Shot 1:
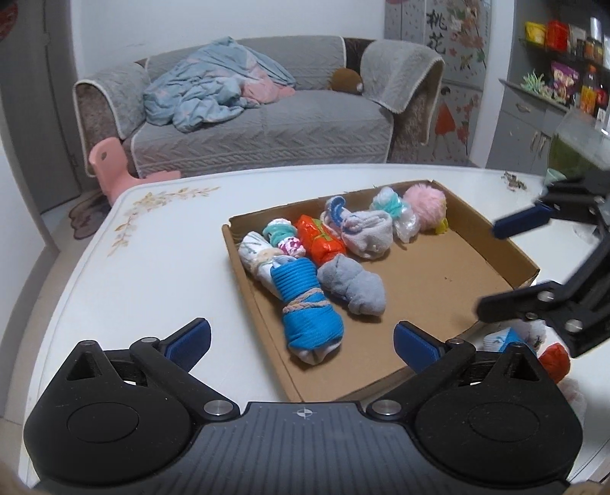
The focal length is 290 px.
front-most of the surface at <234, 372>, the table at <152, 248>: surface at <234, 372>
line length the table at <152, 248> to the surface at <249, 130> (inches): 34.2
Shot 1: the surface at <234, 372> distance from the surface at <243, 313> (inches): 2.7
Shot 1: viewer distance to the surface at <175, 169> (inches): 43.2
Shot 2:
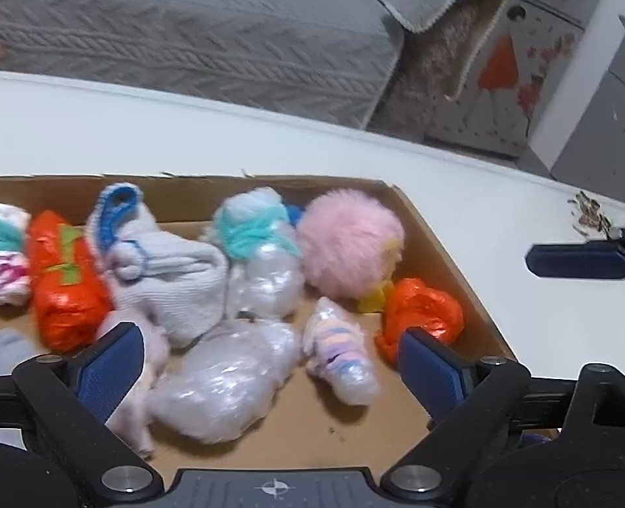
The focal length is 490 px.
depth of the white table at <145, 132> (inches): 15.3
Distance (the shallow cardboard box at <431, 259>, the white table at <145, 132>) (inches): 10.0
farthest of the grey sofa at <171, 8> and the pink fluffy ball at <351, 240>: grey sofa
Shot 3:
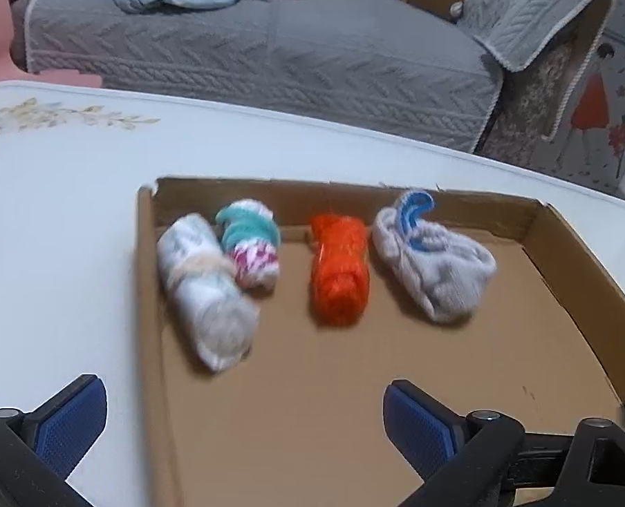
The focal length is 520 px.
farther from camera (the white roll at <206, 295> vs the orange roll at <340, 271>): orange roll
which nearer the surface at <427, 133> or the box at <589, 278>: box at <589, 278>
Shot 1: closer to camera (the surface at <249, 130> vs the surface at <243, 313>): surface at <243, 313>
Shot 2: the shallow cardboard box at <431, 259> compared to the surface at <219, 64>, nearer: shallow cardboard box at <431, 259>
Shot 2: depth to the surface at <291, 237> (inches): 11.0
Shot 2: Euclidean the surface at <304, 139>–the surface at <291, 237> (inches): 7.8
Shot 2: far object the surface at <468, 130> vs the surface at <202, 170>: surface at <468, 130>
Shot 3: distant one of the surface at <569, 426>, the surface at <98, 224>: surface at <98, 224>
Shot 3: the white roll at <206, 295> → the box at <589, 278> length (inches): 11.4
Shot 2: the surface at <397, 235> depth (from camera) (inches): 11.6
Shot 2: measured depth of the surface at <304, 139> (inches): 17.8
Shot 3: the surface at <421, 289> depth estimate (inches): 12.9
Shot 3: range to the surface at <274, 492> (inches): 8.9
